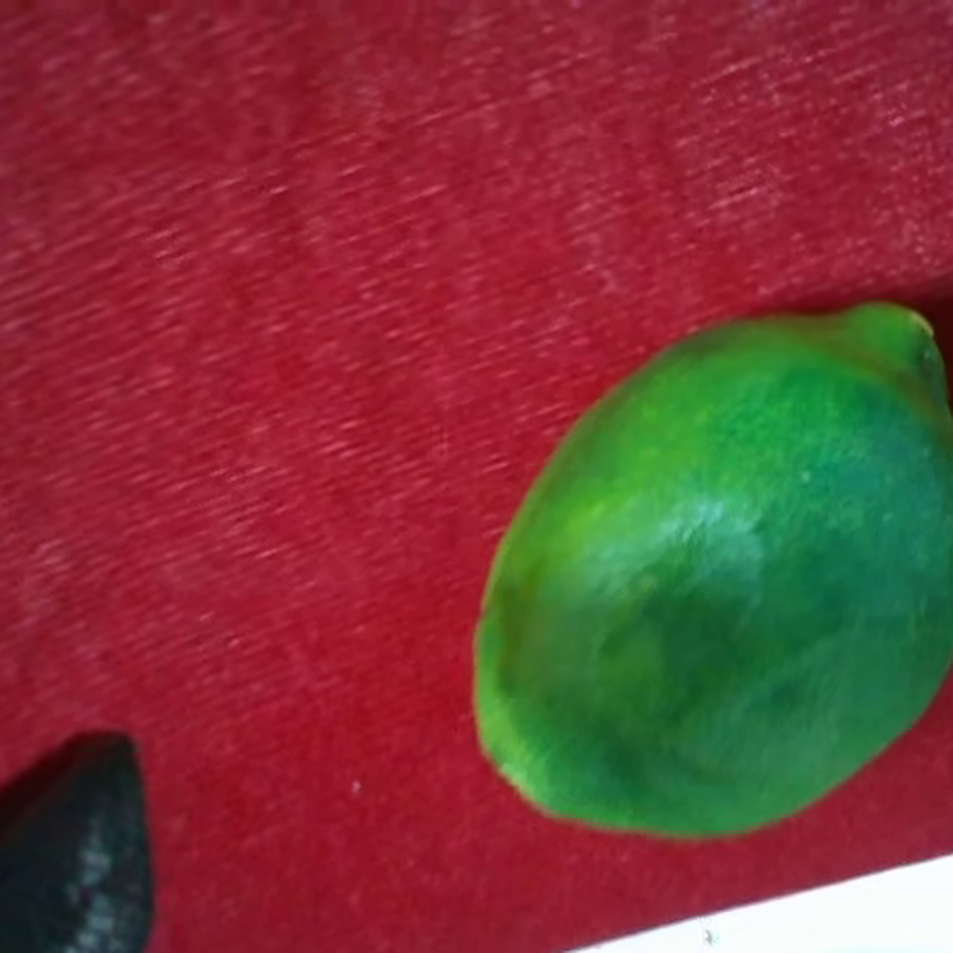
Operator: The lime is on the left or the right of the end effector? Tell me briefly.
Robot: Going by the photo, right.
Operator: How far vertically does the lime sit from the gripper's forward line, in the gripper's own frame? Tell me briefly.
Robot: Approximately 0.8 centimetres up.
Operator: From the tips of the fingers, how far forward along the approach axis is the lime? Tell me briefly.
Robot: 3.7 centimetres or so.
